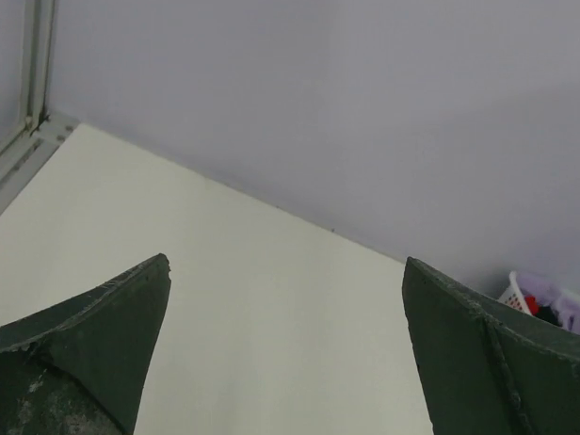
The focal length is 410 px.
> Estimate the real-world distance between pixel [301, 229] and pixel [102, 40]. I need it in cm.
about 44.2 centimetres
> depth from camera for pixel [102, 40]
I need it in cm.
about 58.5 centimetres
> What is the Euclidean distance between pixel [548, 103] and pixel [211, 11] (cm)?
about 51.0 centimetres
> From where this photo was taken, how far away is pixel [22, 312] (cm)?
about 44.7 centimetres
